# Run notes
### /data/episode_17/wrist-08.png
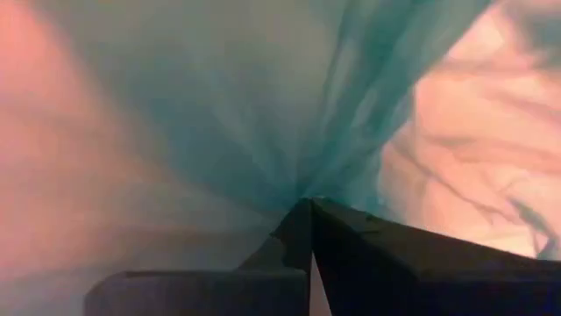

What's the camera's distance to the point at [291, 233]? Relative to the camera, the point at [291, 233] sits at a depth of 7.6 cm.
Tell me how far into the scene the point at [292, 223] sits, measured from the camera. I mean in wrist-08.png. The point at [292, 223] lies at roughly 8.3 cm from the camera.
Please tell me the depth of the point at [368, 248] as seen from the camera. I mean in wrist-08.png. The camera is separated from the point at [368, 248] by 6.6 cm.
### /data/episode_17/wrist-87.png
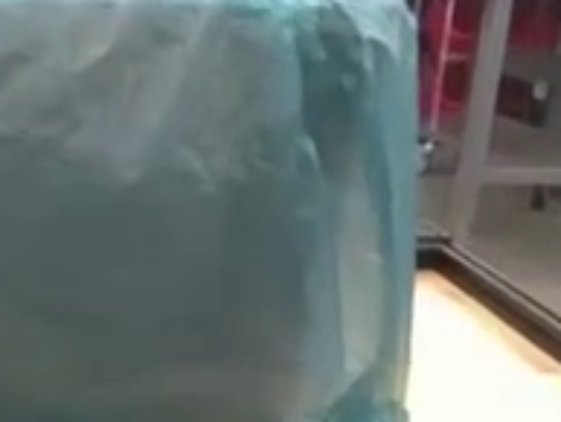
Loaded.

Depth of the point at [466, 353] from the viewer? The camera sees the point at [466, 353] at a depth of 65.1 cm.
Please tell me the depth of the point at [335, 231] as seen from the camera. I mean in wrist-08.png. The estimated depth of the point at [335, 231] from the camera is 7.7 cm.
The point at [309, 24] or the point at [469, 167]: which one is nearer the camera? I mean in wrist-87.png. Comparing how far the point at [309, 24] and the point at [469, 167] are from the camera, the nearer is the point at [309, 24].
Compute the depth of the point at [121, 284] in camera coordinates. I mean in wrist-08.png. The estimated depth of the point at [121, 284] from the camera is 3.8 cm.
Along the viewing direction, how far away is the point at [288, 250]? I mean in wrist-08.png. The distance from the camera to the point at [288, 250] is 6.7 cm.
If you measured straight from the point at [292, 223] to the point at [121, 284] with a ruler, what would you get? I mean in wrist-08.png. The point at [292, 223] and the point at [121, 284] are 5.1 cm apart.
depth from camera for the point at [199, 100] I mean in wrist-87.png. Seen from the camera, the point at [199, 100] lies at a depth of 16.6 cm.
